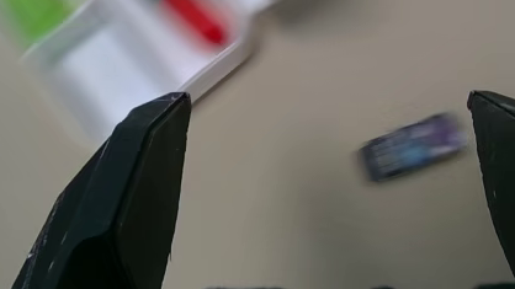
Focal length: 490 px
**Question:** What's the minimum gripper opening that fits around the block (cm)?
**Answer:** The estimated width of the block is 1.8 cm.

